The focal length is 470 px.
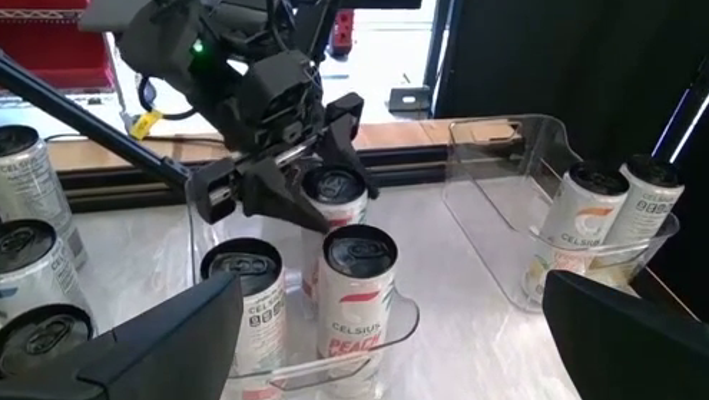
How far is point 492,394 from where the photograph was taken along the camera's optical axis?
0.425 meters

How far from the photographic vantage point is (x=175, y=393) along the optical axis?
0.074m

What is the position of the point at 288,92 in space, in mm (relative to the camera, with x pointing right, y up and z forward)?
(-51, 84, 365)

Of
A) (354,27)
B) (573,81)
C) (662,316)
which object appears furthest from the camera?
(354,27)

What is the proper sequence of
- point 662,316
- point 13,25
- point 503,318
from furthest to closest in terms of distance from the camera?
point 13,25 > point 503,318 > point 662,316

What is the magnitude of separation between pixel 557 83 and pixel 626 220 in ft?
1.832

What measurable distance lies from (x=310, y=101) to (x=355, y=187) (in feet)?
0.282

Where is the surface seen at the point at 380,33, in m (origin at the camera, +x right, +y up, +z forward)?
(0.197, 1.274, 3.591)

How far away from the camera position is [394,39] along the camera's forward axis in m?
3.542

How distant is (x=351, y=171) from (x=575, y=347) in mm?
319

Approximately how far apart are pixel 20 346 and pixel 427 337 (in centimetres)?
34.3

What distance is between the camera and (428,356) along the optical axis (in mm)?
454

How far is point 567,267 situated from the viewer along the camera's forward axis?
465 mm

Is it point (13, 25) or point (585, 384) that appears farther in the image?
point (13, 25)

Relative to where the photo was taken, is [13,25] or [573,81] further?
[13,25]

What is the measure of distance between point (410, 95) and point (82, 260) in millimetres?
2573

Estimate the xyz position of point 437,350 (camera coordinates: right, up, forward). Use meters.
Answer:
(0.083, -0.150, 0.461)

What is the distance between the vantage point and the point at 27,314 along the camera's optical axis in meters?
0.274

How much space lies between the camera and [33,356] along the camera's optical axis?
25.4 cm

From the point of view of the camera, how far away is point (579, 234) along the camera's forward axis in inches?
17.29

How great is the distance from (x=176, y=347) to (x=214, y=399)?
0.022 metres

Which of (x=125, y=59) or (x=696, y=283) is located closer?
(x=125, y=59)

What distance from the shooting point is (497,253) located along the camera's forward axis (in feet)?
1.818
